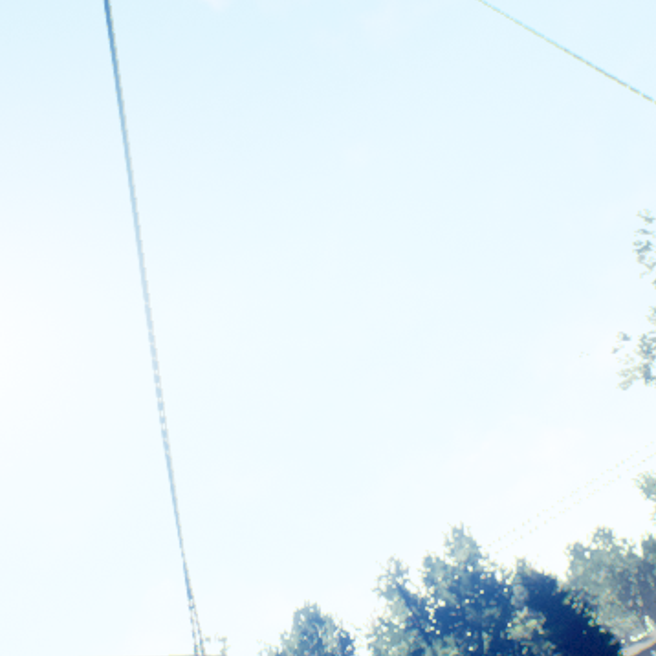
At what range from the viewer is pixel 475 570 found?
138ft

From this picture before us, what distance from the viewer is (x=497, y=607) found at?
39.8m

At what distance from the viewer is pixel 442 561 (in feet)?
133

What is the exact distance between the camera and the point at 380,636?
1610 inches
